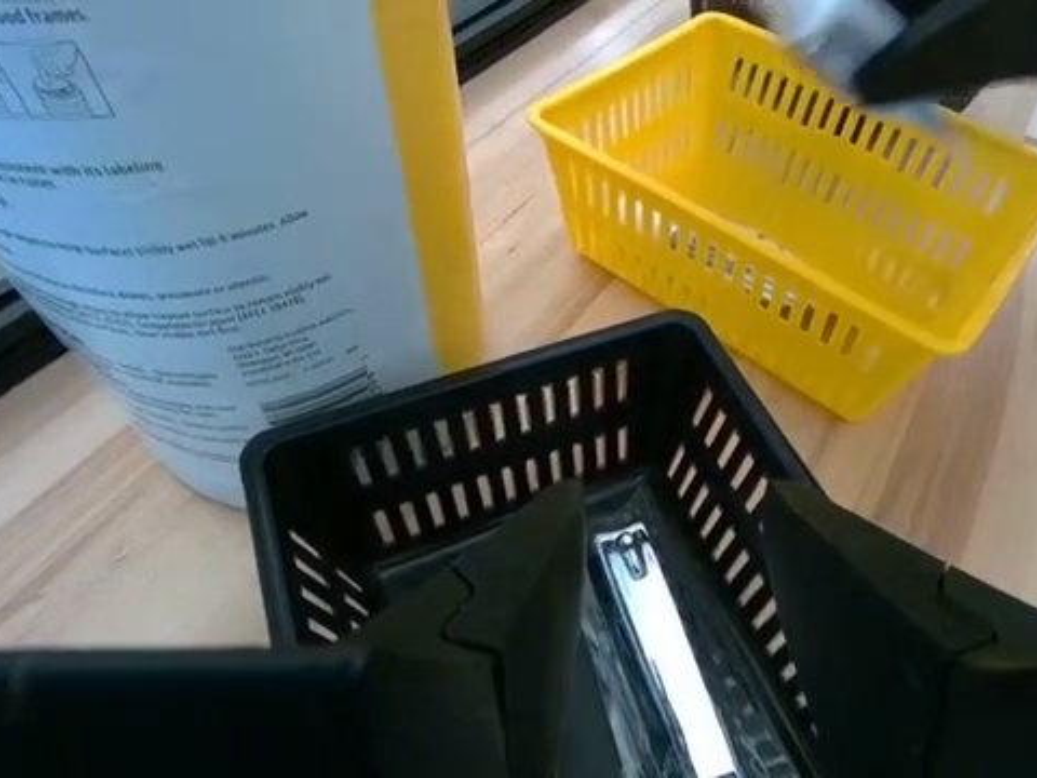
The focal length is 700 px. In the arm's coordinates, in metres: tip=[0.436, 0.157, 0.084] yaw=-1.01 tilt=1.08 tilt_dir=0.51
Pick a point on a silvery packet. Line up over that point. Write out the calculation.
Silvery packet: pixel (642, 629)
Going straight down, the gripper lands at: (634, 688)
Gap right in the image ≈ 0.002 m
Gap up in the image ≈ 0.013 m
Image right, in the arm's axes = (cos(yaw), sin(yaw)) = (cos(-1.01), sin(-1.01)) = (0.532, -0.847)
Image up, in the arm's axes = (-sin(yaw), cos(yaw)) = (0.847, 0.532)
Move = gap right × image right + gap up × image up = 0.002 × (0.532, -0.847) + 0.013 × (0.847, 0.532) = (0.012, 0.005) m
Target = tip + move = (0.436, 0.157) + (0.012, 0.005) = (0.448, 0.162) m
Length of the move = √(0.012² + 0.005²) = 0.013 m
Lined up already (within 0.02 m)? 0.013 < 0.02, so yes
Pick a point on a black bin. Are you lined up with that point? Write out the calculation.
Black bin: pixel (482, 435)
Going straight down, the gripper lands at: (634, 688)
Gap right in the image ≈ -0.040 m
Gap up in the image ≈ 0.051 m
Image right, in the arm's axes = (cos(yaw), sin(yaw)) = (cos(-1.01), sin(-1.01)) = (0.532, -0.847)
Image up, in the arm's axes = (-sin(yaw), cos(yaw)) = (0.847, 0.532)
Move = gap right × image right + gap up × image up = -0.040 × (0.532, -0.847) + 0.051 × (0.847, 0.532) = (0.022, 0.061) m
Target = tip + move = (0.436, 0.157) + (0.022, 0.061) = (0.458, 0.218) m
Length of the move = √(0.022² + 0.061²) = 0.065 m
Lined up (within 0.02 m)? 0.065 ≥ 0.02, so no
